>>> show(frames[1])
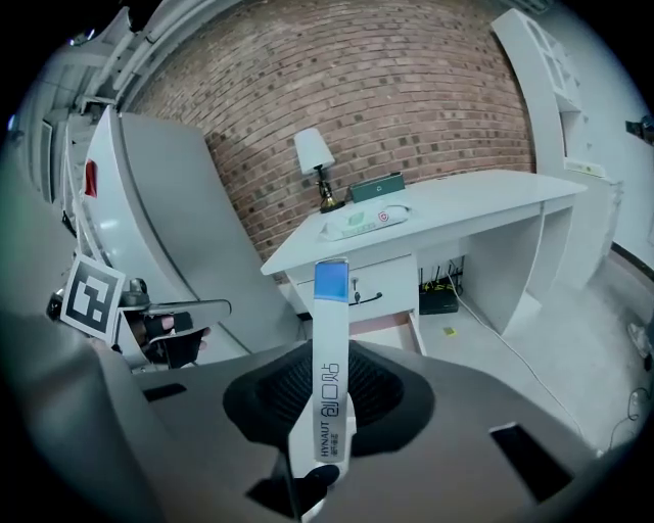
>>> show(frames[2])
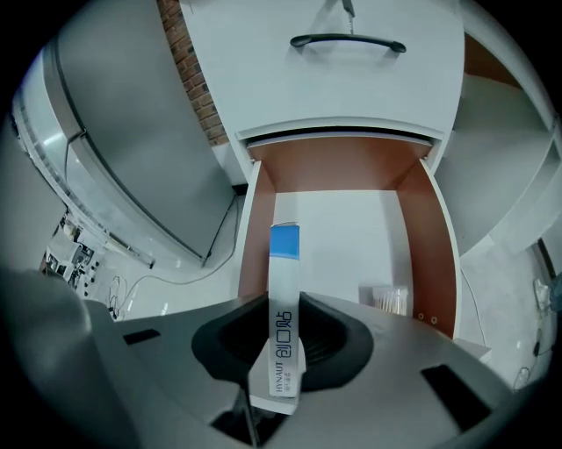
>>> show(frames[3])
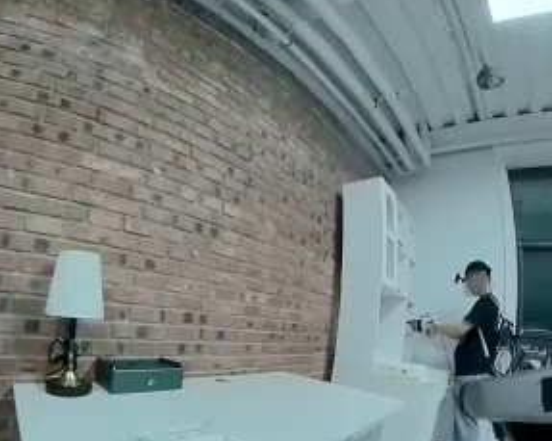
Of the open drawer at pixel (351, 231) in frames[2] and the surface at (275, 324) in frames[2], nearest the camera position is the surface at (275, 324) in frames[2].
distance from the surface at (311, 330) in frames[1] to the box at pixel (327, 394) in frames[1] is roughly 1167 millimetres
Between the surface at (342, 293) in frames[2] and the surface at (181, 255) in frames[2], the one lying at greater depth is the surface at (181, 255) in frames[2].
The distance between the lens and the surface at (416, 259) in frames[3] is 3084 millimetres.
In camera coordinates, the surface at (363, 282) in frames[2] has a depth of 191 millimetres.
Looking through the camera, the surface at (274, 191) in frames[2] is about 276 millimetres away.
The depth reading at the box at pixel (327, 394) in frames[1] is 87 millimetres.
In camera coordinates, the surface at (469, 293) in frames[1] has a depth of 826 millimetres.
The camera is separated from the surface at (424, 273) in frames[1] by 979 millimetres.
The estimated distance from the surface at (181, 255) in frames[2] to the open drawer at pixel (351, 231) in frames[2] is 621 millimetres.
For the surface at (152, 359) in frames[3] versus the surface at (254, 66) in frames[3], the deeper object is the surface at (254, 66) in frames[3].
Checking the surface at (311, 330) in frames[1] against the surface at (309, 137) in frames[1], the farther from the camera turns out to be the surface at (311, 330) in frames[1].
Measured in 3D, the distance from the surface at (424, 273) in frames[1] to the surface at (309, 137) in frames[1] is 1067 millimetres.
